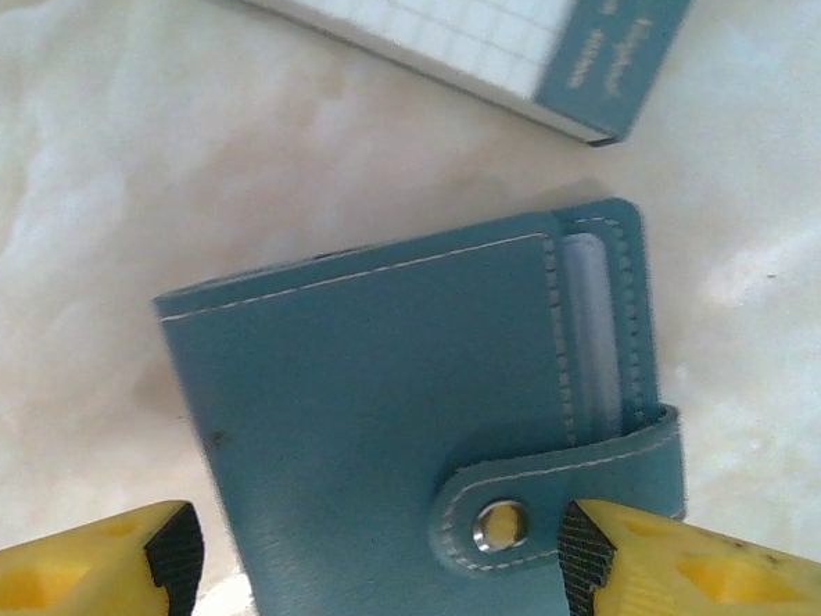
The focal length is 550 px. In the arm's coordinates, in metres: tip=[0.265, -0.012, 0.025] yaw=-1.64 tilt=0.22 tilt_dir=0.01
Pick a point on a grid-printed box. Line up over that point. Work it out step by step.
Grid-printed box: at (462, 32)
Where the gripper would land: (382, 527)
Gap right in the picture ≈ 0.012 m
Gap up in the picture ≈ 0.080 m
Picture right, in the arm's axes = (cos(yaw), sin(yaw)) = (cos(-1.64), sin(-1.64)) = (-0.069, -0.998)
Picture up, in the arm's axes = (-sin(yaw), cos(yaw)) = (0.998, -0.069)
Move = gap right · picture right + gap up · picture up = 0.012 · (-0.069, -0.998) + 0.080 · (0.998, -0.069) = (0.079, -0.017) m
Goal = tip + move = (0.265, -0.012) + (0.079, -0.017) = (0.344, -0.029) m
Distance to move = √(0.079² + (-0.017)²) = 0.081 m
Lined up before moving (within 0.02 m)? 0.081 ≥ 0.02, so no
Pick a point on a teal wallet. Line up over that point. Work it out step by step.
Teal wallet: at (379, 400)
Where the gripper would land: (382, 527)
Gap right in the picture ≈ 0.000 m
Gap up in the picture ≈ 0.024 m
Picture right, in the arm's axes = (cos(yaw), sin(yaw)) = (cos(-1.64), sin(-1.64)) = (-0.069, -0.998)
Picture up, in the arm's axes = (-sin(yaw), cos(yaw)) = (0.998, -0.069)
Move = gap right · picture right + gap up · picture up = 0.000 · (-0.069, -0.998) + 0.024 · (0.998, -0.069) = (0.024, -0.002) m
Goal = tip + move = (0.265, -0.012) + (0.024, -0.002) = (0.289, -0.014) m
Distance to move = √(0.024² + (-0.002)²) = 0.024 m
Lined up before moving (within 0.02 m)? 0.024 ≥ 0.02, so no
